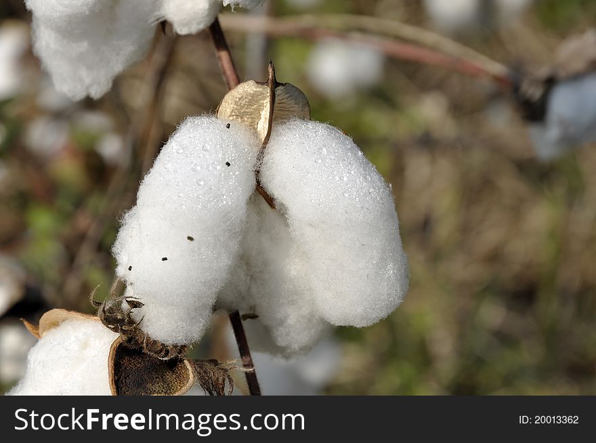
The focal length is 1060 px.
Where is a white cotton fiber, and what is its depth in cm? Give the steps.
Position in the image: (186, 225)
Edges: (154, 337), (219, 120)
Span in pixels = sqrt((219 - 154)**2 + (337 - 120)**2) = 227 px
Physical span ~ 5.9 cm
Distance from the camera = focal length * physical span / span in pixels = 1060 * 5.9 / 227 = 27.6 cm
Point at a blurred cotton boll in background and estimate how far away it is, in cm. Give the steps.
Position in the image: (343, 68)
Edges: (307, 69), (382, 66)
Span in pixels = sqrt((382 - 307)**2 + (69 - 66)**2) = 75 px
Physical span ~ 5.6 cm
Distance from the camera = focal length * physical span / span in pixels = 1060 * 5.6 / 75 = 79.1 cm
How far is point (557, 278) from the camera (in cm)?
70.3
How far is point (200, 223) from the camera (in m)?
0.273
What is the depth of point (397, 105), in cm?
82.4
